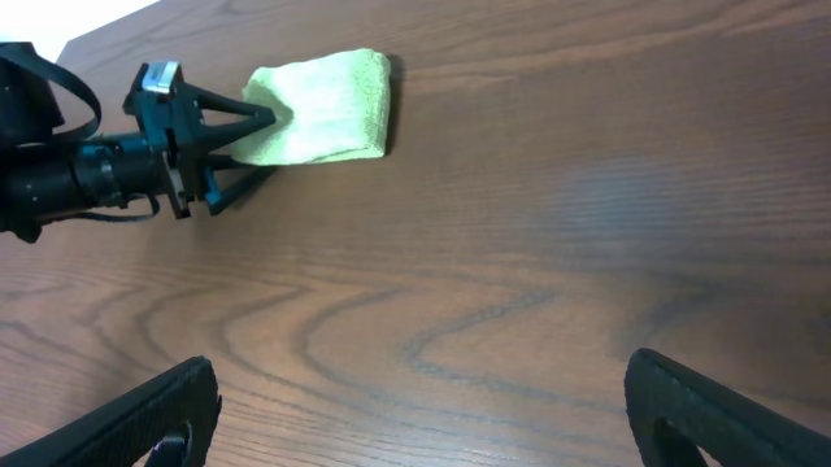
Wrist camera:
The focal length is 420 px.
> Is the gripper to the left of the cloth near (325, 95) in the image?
No
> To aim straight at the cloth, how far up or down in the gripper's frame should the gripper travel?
Up 2.7 cm
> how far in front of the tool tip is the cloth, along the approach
31.4 cm
